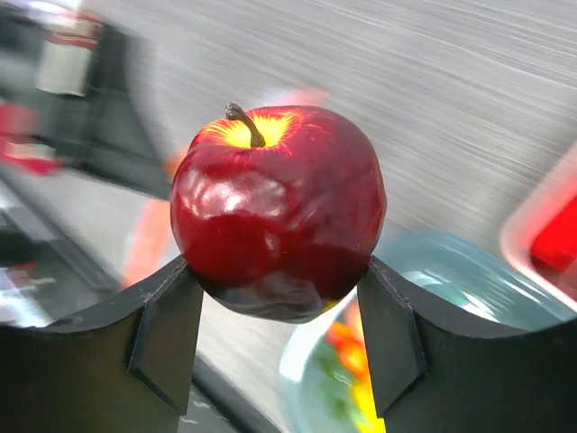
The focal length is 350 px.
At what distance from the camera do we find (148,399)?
0.09 meters

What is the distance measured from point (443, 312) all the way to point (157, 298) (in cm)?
7.1

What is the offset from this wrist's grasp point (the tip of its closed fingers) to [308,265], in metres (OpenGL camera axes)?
(0.009, 0.003, 0.042)

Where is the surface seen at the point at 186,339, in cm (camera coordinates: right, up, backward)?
(-3.4, -4.0, -11.5)

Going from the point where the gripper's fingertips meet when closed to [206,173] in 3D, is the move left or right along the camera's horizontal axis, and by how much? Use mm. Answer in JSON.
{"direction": "left", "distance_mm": 23}

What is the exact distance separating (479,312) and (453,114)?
0.23 metres

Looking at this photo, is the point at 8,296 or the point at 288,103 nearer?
the point at 288,103

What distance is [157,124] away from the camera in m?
0.55

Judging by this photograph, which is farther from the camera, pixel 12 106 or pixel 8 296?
pixel 8 296

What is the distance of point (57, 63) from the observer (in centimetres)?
21.1

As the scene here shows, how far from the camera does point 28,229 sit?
61.9 cm

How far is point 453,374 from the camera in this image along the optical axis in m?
0.06

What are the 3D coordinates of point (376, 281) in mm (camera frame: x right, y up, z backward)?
(29, -22, -119)

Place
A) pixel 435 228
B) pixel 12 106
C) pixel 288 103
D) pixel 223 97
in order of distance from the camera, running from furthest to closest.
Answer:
pixel 223 97 → pixel 288 103 → pixel 435 228 → pixel 12 106

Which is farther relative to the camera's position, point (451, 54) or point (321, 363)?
point (451, 54)

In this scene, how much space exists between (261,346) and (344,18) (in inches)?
17.61

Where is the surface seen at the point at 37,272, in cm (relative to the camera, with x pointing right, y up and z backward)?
(-42.7, -9.6, -59.1)

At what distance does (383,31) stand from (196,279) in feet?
1.47

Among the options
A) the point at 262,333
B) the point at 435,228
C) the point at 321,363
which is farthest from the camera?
the point at 262,333

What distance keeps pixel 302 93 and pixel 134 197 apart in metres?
0.30

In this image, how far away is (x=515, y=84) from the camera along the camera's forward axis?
394 millimetres

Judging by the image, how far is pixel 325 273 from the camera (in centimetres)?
11.1

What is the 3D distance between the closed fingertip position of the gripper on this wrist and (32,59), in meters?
0.20

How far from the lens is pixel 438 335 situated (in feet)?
0.23

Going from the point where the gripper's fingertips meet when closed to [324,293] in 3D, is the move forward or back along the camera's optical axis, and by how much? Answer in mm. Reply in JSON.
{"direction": "back", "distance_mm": 33}

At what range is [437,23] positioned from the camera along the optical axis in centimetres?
43.2

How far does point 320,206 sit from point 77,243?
59.7 centimetres
